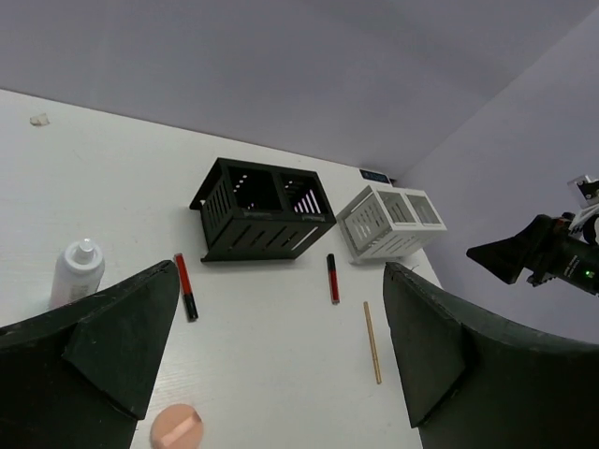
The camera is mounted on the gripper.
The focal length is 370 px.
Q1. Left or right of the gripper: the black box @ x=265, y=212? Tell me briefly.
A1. Confirmed: left.

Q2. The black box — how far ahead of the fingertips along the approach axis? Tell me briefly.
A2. Still 26.7 centimeters.

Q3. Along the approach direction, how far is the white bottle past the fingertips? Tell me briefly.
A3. 11.1 centimeters ahead.

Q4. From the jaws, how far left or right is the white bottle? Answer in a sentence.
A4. I'd say 19.9 centimeters to the left.

